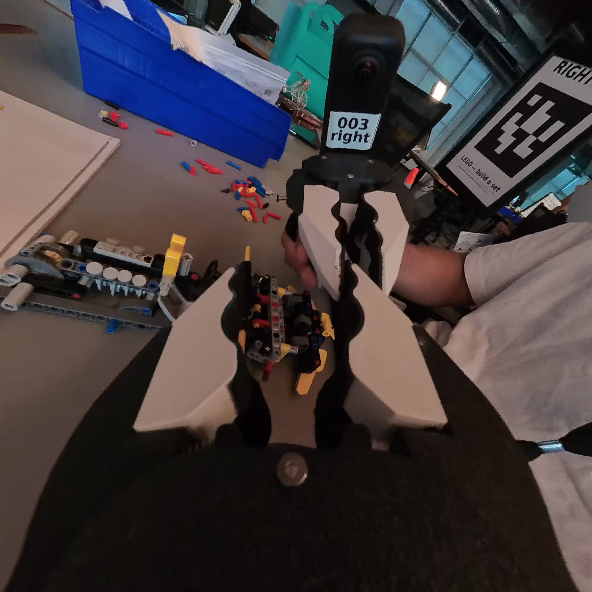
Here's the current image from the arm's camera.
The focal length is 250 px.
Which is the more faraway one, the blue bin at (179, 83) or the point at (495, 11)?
point at (495, 11)
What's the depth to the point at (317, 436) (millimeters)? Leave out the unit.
198
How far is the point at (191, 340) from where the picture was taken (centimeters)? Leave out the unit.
8.5
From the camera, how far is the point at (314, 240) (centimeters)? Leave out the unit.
14.4
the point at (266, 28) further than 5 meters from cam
No.
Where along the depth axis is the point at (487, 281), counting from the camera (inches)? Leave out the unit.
14.4
